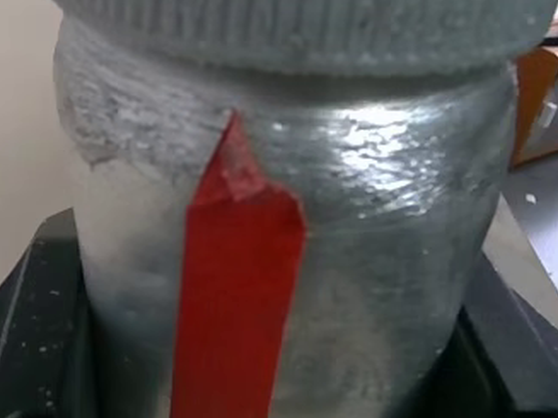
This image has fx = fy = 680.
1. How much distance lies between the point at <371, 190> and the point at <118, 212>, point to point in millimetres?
22
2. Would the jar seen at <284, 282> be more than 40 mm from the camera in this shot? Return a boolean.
true
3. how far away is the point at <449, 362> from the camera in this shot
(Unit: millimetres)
73
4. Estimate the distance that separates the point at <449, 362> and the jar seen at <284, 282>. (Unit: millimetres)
25
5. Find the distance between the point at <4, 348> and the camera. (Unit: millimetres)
62
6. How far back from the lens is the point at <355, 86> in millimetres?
55
